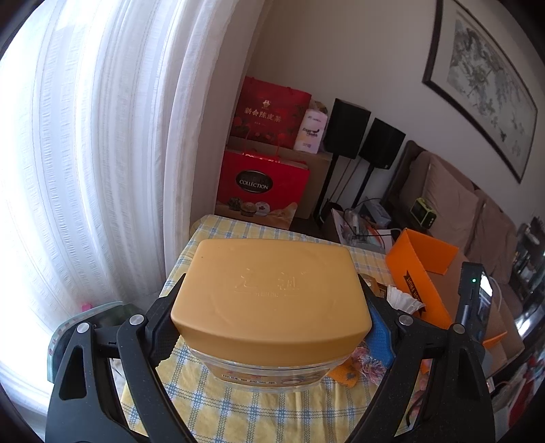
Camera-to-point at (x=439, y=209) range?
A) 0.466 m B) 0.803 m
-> B) 0.803 m
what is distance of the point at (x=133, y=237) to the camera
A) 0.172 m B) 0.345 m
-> B) 0.345 m
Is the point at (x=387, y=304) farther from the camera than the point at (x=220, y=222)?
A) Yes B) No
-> B) No
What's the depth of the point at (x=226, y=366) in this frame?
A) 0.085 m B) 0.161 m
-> A) 0.085 m
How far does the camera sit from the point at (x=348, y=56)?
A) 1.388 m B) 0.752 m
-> B) 0.752 m
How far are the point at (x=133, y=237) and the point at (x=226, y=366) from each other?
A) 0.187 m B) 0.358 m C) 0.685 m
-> B) 0.358 m
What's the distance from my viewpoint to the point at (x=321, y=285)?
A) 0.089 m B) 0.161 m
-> A) 0.089 m
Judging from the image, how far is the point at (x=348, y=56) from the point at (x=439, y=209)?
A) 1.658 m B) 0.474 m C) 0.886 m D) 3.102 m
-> C) 0.886 m
